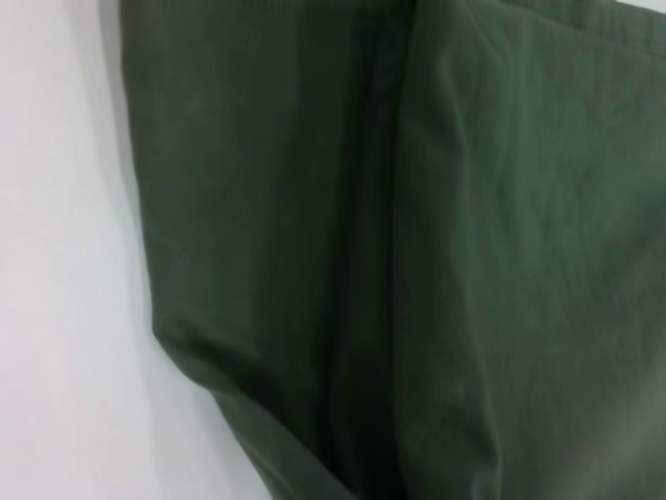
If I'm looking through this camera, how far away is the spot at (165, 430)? 166 millimeters.
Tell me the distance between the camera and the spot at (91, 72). 151 millimeters.
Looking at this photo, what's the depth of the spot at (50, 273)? 146 millimeters.
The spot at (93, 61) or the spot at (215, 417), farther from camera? The spot at (215, 417).
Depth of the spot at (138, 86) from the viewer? 158 millimeters.
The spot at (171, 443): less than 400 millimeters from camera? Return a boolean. True
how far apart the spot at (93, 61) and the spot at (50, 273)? 51 millimeters.
